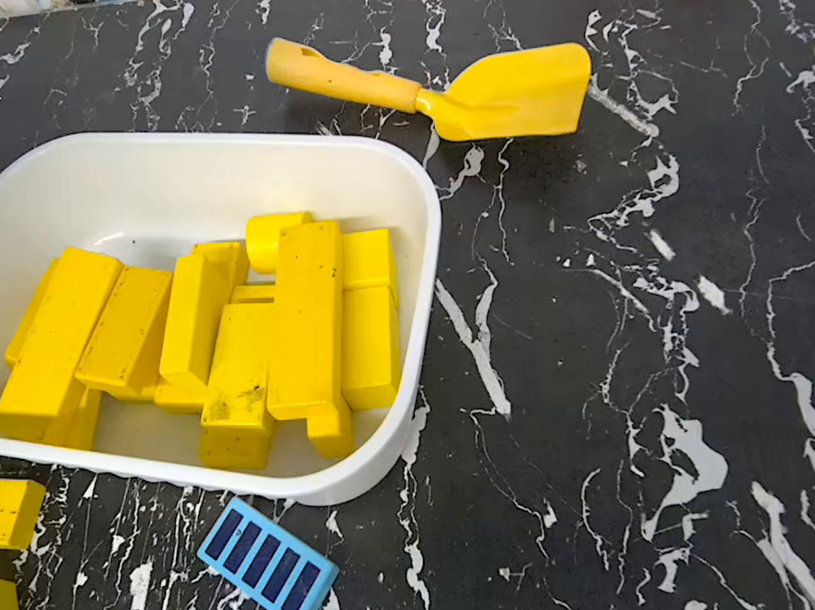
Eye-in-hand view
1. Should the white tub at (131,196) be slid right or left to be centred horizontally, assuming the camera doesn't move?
Right
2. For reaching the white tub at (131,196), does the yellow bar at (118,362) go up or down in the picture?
Up
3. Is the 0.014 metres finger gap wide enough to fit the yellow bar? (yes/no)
No
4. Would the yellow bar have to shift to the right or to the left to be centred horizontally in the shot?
Right
